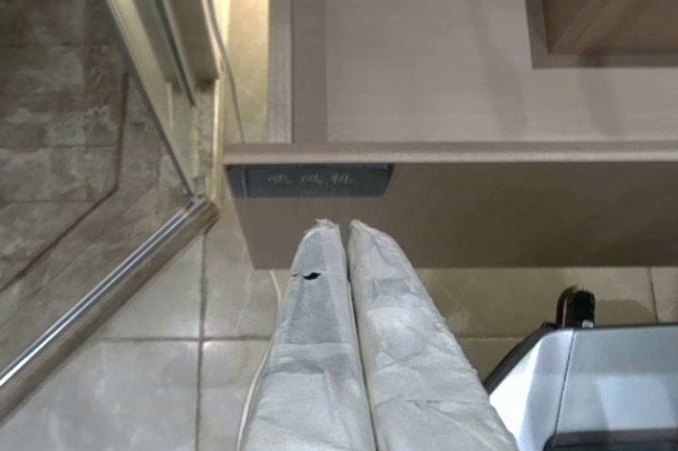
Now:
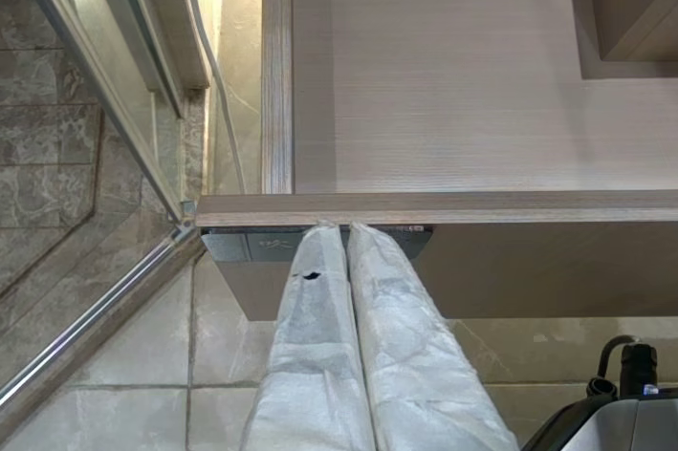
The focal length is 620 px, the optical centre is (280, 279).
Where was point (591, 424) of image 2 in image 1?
[535, 350]
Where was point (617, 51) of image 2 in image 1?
[559, 45]
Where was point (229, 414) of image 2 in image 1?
[236, 363]
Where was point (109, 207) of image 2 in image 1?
[130, 184]
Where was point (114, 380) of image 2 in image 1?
[134, 334]
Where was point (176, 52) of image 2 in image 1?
[190, 47]
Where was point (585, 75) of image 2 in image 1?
[535, 65]
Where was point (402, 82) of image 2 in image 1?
[382, 71]
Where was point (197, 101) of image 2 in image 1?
[208, 91]
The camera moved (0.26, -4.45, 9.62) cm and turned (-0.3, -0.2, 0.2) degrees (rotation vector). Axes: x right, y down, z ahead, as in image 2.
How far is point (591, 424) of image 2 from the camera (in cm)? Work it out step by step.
In image 1: (535, 350)
Lens distortion: small
Corrected for the turn = (535, 350) rotated by (0.3, 0.2, -0.2) degrees = (538, 346)
Disparity in y = 346 - 424 = -78 px
Pixels from centre = 346 - 279 = 67 px
Depth = (focal length * move down - pixels from centre * move ahead) / disparity = (620 * (-4.45) - 67 * 9.62) / (-78) = (-2759 - 644.54) / (-78) = -3403.54 / (-78) = 43.6 cm
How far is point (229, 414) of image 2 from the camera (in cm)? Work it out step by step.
In image 1: (236, 363)
Lens distortion: small
Corrected for the turn = (236, 363) rotated by (0.3, 0.2, -0.2) degrees = (238, 360)
Disparity in y = 360 - 414 = -54 px
Pixels from centre = 360 - 279 = 81 px
Depth = (focal length * move down - pixels from centre * move ahead) / disparity = (620 * (-4.45) - 81 * 9.62) / (-54) = (-2759 - 779.22) / (-54) = -3538.22 / (-54) = 65.5 cm
